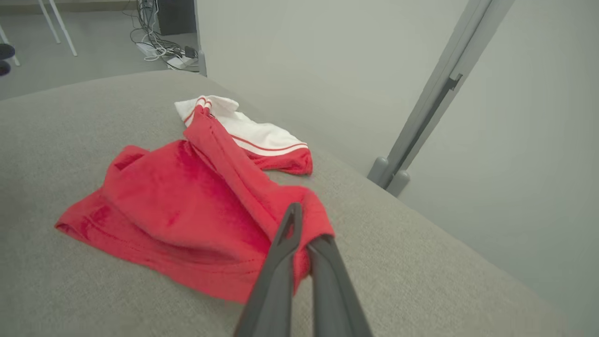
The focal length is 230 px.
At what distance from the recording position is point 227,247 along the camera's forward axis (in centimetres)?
19.4

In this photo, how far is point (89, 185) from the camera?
270 millimetres

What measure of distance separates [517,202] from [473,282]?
13.36 inches

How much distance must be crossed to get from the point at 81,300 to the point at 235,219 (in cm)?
15.1

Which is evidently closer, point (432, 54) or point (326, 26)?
point (432, 54)

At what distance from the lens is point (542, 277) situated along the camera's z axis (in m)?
0.51

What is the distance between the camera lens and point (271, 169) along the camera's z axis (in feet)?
1.11

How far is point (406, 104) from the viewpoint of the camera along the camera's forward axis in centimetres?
55.9

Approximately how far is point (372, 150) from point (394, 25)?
30.5cm

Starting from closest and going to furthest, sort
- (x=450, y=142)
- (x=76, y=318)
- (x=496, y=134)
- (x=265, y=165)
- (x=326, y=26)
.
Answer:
(x=76, y=318) → (x=265, y=165) → (x=496, y=134) → (x=450, y=142) → (x=326, y=26)

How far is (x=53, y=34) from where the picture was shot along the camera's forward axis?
154.0 cm

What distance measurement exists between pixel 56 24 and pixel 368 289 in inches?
103.93

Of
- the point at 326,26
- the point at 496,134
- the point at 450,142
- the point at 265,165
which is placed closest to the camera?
the point at 265,165

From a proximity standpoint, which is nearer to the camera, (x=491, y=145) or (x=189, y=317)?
(x=189, y=317)

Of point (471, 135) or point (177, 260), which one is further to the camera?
point (471, 135)

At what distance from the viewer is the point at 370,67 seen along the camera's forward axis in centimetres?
57.6

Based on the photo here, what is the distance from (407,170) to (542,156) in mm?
269

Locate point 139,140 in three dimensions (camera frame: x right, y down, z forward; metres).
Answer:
(-0.237, -0.071, 0.338)

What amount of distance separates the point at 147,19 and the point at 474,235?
2462 millimetres

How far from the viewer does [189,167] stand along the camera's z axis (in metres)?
0.25

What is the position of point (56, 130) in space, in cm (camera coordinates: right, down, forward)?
(-36.4, -8.6, 33.1)

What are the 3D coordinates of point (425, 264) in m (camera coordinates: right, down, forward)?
(0.154, 0.094, 0.281)

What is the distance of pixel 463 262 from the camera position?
301 millimetres
